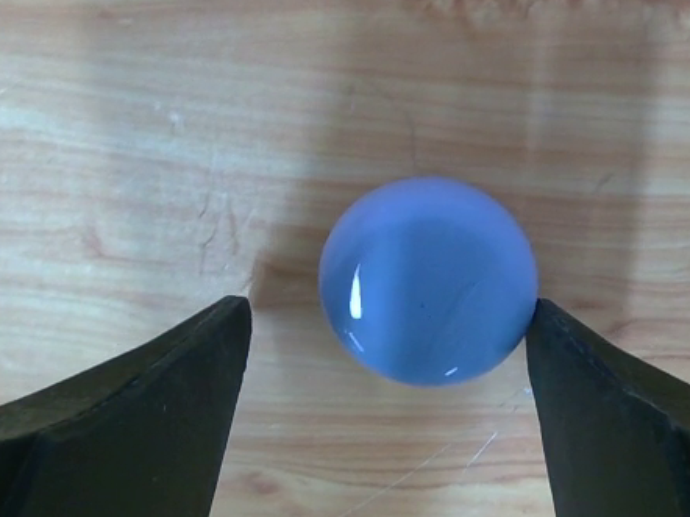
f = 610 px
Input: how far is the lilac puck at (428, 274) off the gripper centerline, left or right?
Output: 0.010m to the right
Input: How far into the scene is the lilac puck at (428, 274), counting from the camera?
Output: 0.128m
